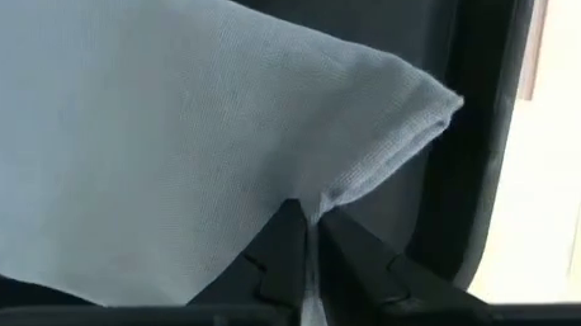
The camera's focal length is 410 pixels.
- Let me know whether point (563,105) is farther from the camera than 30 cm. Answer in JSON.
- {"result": false}
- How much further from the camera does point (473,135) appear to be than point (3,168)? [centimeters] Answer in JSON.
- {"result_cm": 3}
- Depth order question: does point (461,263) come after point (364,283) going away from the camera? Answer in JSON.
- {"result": true}
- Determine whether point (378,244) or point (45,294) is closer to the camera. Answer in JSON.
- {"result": "point (378,244)"}
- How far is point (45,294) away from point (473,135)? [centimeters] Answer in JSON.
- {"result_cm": 19}
